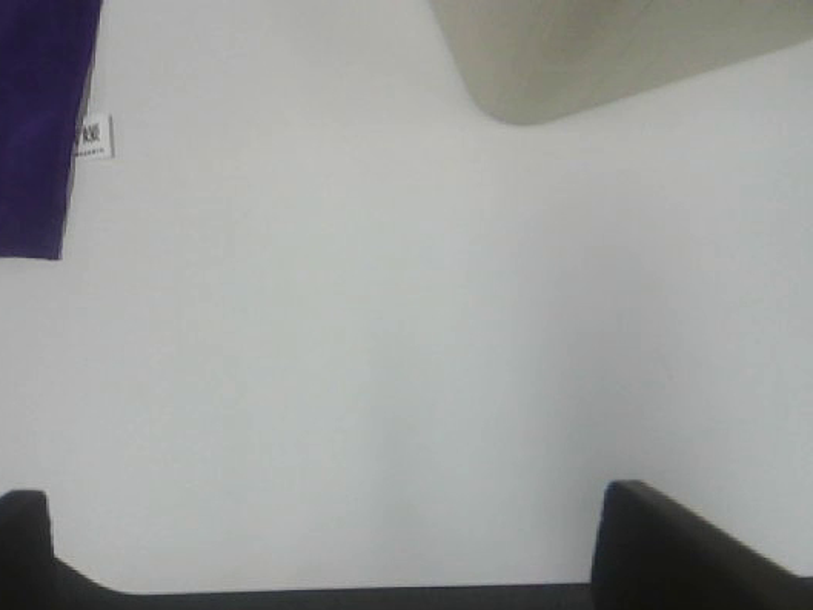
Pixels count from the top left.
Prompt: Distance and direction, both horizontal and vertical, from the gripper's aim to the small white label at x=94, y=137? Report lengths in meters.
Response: Left 0.111 m; up 0.029 m.

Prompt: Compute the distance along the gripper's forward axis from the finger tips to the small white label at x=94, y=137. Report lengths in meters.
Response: 0.312 m.

